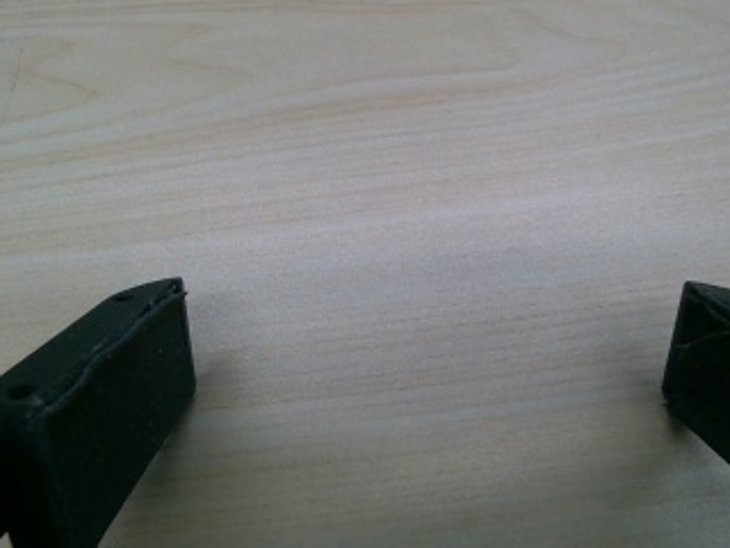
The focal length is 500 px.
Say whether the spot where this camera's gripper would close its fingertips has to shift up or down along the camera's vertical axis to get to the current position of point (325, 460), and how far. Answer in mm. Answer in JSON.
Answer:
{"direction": "down", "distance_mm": 27}

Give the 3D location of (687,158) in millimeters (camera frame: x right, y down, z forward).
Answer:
(80, -29, 119)

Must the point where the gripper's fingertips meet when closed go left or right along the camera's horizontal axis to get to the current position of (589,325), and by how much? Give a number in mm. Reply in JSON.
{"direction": "right", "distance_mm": 33}

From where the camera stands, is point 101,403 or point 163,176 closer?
point 101,403

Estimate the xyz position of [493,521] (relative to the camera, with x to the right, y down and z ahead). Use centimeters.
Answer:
(2.3, 4.4, 8.7)

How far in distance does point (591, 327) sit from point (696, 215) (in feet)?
0.13

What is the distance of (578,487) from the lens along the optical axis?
88 millimetres

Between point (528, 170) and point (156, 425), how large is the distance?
0.10 metres

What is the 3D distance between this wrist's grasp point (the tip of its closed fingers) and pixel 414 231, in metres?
0.02

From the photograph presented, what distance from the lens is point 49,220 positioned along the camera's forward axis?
0.392ft

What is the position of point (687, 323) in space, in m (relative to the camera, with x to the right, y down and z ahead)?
(0.050, 0.008, 0.075)

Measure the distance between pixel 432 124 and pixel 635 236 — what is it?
0.06m

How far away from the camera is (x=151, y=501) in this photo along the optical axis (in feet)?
0.30

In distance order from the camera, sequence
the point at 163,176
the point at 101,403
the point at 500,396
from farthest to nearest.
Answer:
the point at 163,176 > the point at 500,396 > the point at 101,403

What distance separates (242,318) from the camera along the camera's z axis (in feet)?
0.35

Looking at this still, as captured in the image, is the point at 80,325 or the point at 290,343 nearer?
the point at 80,325

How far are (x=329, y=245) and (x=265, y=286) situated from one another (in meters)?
0.02

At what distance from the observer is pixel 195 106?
0.13 meters

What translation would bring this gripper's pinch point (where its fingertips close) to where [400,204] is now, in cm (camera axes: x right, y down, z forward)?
(-0.5, -2.4, 0.4)

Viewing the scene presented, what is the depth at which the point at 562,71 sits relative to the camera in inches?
5.28

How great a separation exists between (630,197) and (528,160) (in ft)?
0.08

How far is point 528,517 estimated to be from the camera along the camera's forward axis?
0.286ft

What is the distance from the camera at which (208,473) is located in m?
0.09

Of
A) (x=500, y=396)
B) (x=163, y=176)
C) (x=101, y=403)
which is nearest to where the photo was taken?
(x=101, y=403)

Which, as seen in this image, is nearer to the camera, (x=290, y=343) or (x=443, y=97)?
(x=290, y=343)

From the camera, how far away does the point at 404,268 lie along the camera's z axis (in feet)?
0.36
